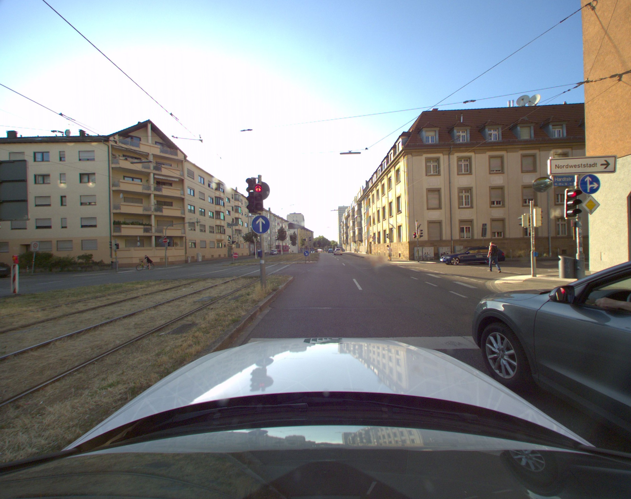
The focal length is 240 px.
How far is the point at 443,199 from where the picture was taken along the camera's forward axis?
81.8 ft

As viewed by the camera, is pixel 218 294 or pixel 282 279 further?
pixel 282 279

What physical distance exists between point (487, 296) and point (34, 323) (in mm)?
8603

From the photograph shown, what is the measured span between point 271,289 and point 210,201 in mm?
42564

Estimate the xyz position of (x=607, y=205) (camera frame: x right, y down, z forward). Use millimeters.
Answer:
(9622, -1404, 7904)

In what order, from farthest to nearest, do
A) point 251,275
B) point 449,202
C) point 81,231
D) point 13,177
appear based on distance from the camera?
point 81,231, point 449,202, point 251,275, point 13,177

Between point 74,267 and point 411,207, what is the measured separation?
37.2 metres

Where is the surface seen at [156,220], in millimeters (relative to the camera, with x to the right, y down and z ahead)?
(-23061, -3896, 33379)

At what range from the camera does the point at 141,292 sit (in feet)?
28.6

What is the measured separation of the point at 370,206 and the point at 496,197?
2013cm

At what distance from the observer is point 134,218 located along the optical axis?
31.6m

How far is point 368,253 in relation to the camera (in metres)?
45.7

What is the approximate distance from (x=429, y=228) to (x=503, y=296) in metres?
24.5

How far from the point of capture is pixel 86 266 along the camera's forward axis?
26.1 m

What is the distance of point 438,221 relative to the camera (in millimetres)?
24965

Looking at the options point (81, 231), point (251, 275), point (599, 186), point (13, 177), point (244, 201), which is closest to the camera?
point (13, 177)

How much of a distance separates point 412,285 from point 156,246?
33.9 metres

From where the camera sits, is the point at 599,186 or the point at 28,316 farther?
the point at 599,186

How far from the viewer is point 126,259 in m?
29.6

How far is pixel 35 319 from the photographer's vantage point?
5489mm

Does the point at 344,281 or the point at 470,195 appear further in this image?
the point at 470,195

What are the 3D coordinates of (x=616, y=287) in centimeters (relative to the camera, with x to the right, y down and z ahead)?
(248, 32, 197)

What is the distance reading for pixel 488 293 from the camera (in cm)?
309
